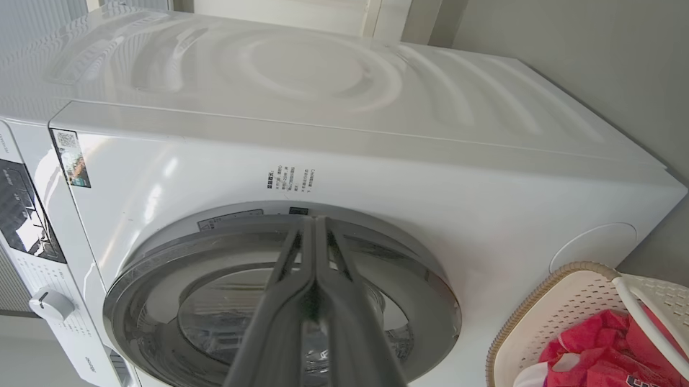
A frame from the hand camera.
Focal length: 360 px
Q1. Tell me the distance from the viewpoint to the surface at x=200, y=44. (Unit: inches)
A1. 21.4 in

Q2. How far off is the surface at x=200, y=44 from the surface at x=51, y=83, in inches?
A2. 9.1 in

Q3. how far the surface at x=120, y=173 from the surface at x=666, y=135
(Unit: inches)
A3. 27.4 in

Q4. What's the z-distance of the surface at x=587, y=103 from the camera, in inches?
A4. 25.5 in

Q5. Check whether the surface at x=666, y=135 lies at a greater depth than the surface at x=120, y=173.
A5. Yep

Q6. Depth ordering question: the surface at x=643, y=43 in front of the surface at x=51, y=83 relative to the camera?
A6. Nope

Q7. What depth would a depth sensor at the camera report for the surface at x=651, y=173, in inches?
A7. 18.4 in

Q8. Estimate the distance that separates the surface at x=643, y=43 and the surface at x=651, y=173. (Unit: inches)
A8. 8.8 in

